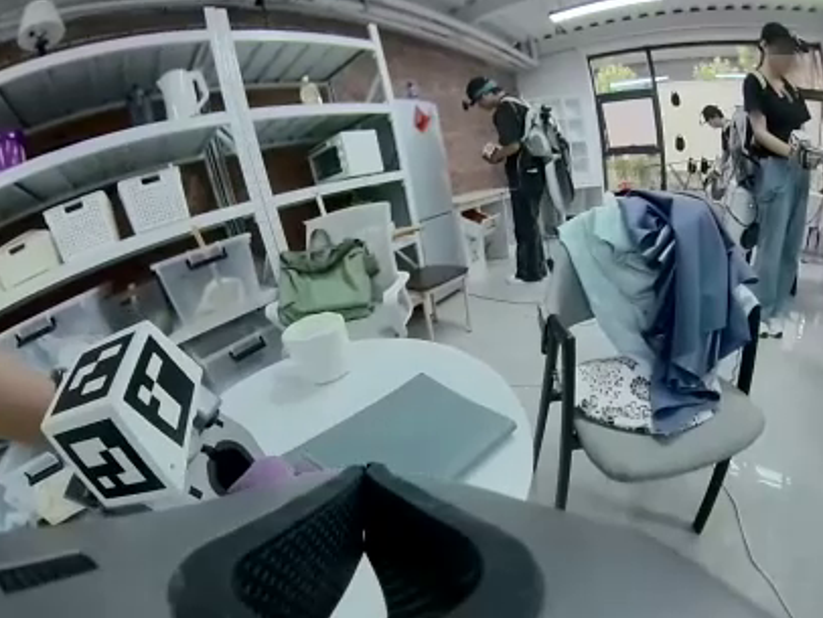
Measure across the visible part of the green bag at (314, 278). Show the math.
True span ≈ 42.9 cm
Edges: (280, 278), (371, 278)
Span in pixels = 371 − 280 = 91 px
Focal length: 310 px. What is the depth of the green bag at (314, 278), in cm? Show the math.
Depth = focal length × true span / span in pixels = 310 × 42.9 / 91 = 146.1 cm
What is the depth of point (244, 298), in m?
1.359
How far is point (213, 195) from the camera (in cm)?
169.3
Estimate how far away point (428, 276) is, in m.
1.773
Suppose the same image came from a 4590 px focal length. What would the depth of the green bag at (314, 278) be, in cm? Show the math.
Depth = focal length × true span / span in pixels = 4590 × 42.9 / 91 = 2163.9 cm
